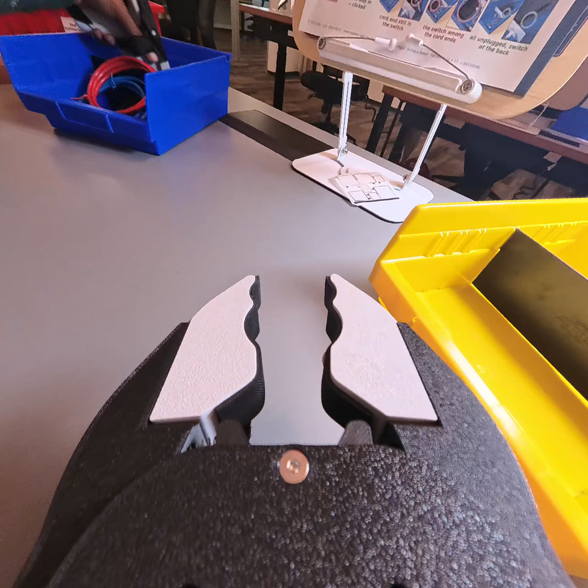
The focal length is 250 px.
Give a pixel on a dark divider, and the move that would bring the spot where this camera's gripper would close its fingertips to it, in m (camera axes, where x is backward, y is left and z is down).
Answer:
[548,301], offset (-0.087, -0.238, 0.015)

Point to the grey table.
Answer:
(144,238)

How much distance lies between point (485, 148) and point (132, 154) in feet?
5.405

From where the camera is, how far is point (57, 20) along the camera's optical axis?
0.549m

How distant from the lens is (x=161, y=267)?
0.813ft

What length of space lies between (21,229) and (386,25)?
461mm

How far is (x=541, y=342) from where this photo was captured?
9.51 inches

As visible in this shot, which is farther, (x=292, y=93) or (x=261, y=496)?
(x=292, y=93)

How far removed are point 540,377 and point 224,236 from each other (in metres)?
0.345

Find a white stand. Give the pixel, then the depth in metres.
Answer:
(366, 190), 0.406 metres

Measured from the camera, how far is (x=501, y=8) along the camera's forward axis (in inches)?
9.41

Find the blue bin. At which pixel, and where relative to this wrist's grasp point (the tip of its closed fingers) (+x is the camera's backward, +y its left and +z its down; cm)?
(187, 95), offset (-25.9, 17.4, -31.6)

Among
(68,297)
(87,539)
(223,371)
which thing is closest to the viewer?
(87,539)

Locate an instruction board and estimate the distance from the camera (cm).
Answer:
(446, 37), 26.4 cm

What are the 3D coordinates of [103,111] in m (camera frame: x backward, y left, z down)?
(-0.343, 0.264, -0.253)

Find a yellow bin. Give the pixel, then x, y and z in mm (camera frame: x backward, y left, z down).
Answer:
[461, 335], at (-244, -165, 41)

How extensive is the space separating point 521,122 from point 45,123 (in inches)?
69.75

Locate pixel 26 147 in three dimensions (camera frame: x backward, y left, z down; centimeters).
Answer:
(-35.3, 38.2, -21.0)

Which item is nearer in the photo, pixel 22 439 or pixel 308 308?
pixel 22 439

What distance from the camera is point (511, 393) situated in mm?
211

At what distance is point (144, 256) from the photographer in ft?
0.832

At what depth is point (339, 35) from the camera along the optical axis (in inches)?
12.37

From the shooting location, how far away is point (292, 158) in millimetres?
461
